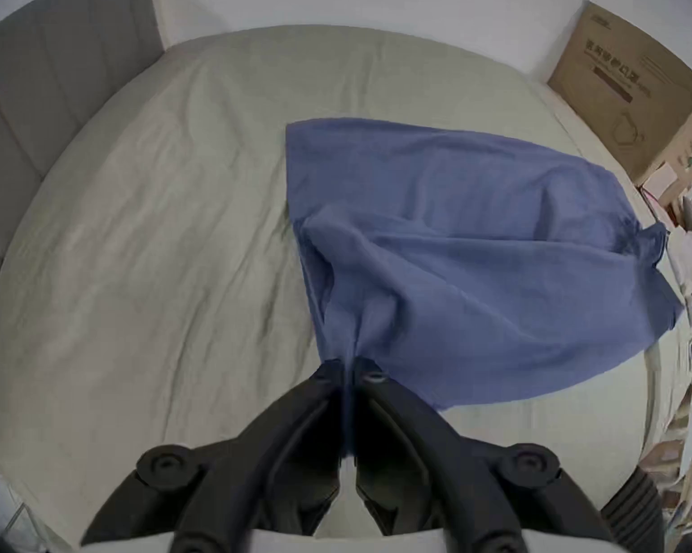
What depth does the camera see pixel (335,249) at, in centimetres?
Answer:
18.2 cm.
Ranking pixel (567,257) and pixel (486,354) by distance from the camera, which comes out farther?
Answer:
Pixel (567,257).
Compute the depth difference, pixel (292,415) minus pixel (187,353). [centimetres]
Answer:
-8.2 cm.
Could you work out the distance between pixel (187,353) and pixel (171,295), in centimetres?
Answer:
4.8 cm.
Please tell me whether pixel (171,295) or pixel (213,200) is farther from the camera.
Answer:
Pixel (213,200).
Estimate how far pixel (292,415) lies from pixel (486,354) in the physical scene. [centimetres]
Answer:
15.8 cm.
